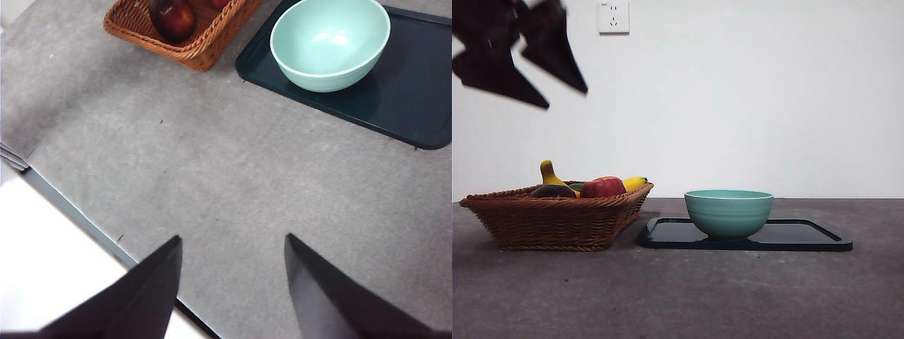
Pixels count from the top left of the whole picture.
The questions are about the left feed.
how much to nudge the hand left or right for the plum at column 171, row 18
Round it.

left: 8 centimeters

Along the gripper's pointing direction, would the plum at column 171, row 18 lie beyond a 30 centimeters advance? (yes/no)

yes

